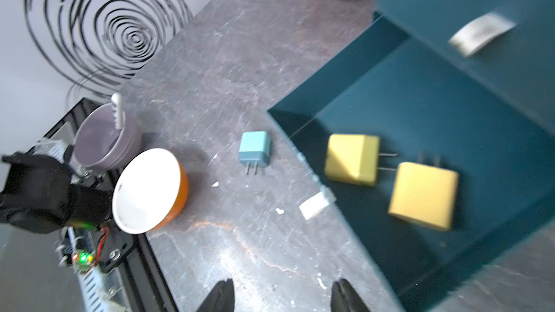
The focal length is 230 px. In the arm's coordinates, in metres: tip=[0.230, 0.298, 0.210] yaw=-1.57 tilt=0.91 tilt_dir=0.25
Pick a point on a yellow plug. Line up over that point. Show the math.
Yellow plug: at (422, 201)
Spot straight below the gripper: (334, 275)
Error right in the picture ≈ 0.084 m
Error up in the picture ≈ 0.053 m
Picture right, in the arm's axes = (cos(yaw), sin(yaw)) = (cos(-1.57), sin(-1.57)) = (0.001, -1.000)
Picture up, in the arm's axes = (-sin(yaw), cos(yaw)) = (1.000, 0.001)
Move = error right × picture right + error up × picture up = 0.084 × (0.001, -1.000) + 0.053 × (1.000, 0.001) = (0.053, -0.084) m
Goal = tip + move = (0.230, 0.298) + (0.053, -0.084) = (0.283, 0.214) m
Distance to move = √(0.053² + (-0.084)²) = 0.099 m
Lined up already (within 0.02 m)? 0.099 ≥ 0.02, so no
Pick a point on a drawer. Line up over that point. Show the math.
Drawer: at (547, 66)
Spot straight below the gripper: (334, 275)
Error right in the picture ≈ 0.129 m
Error up in the picture ≈ 0.094 m
Picture right, in the arm's axes = (cos(yaw), sin(yaw)) = (cos(-1.57), sin(-1.57)) = (0.001, -1.000)
Picture up, in the arm's axes = (-sin(yaw), cos(yaw)) = (1.000, 0.001)
Move = error right × picture right + error up × picture up = 0.129 × (0.001, -1.000) + 0.094 × (1.000, 0.001) = (0.094, -0.129) m
Goal = tip + move = (0.230, 0.298) + (0.094, -0.129) = (0.324, 0.169) m
Distance to move = √(0.094² + (-0.129)²) = 0.160 m
Lined up already (within 0.02 m)? 0.160 ≥ 0.02, so no
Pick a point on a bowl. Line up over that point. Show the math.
Bowl: at (151, 190)
Spot straight below the gripper: (334, 275)
Error right in the picture ≈ -0.281 m
Error up in the picture ≈ 0.112 m
Picture right, in the arm's axes = (cos(yaw), sin(yaw)) = (cos(-1.57), sin(-1.57)) = (0.001, -1.000)
Picture up, in the arm's axes = (-sin(yaw), cos(yaw)) = (1.000, 0.001)
Move = error right × picture right + error up × picture up = -0.281 × (0.001, -1.000) + 0.112 × (1.000, 0.001) = (0.112, 0.281) m
Goal = tip + move = (0.230, 0.298) + (0.112, 0.281) = (0.342, 0.579) m
Distance to move = √(0.112² + 0.281²) = 0.302 m
Lined up already (within 0.02 m)? 0.302 ≥ 0.02, so no
